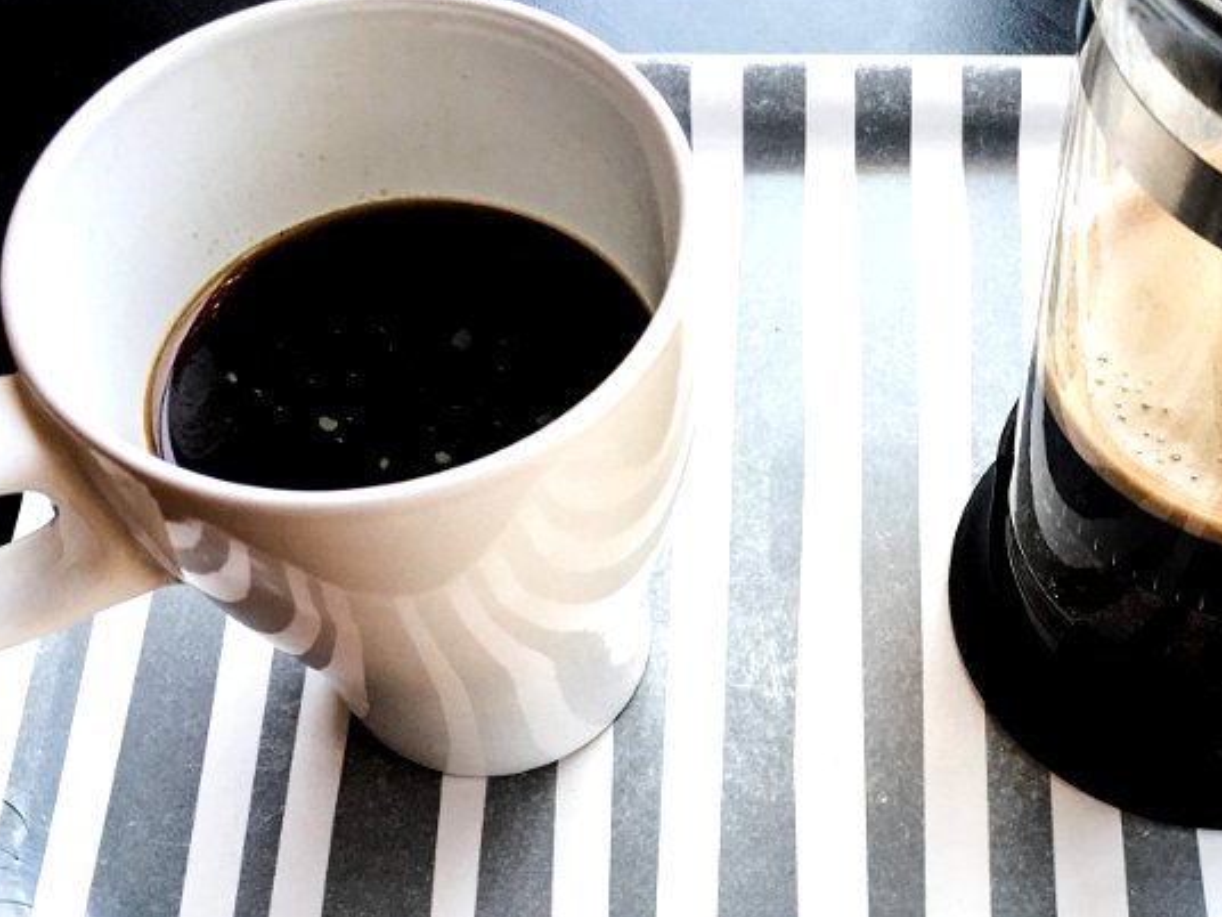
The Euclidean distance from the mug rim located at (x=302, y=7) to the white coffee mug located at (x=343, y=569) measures 76 millimeters.
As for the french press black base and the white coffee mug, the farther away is the french press black base.
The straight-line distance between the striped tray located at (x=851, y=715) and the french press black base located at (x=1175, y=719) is 48 millimeters.
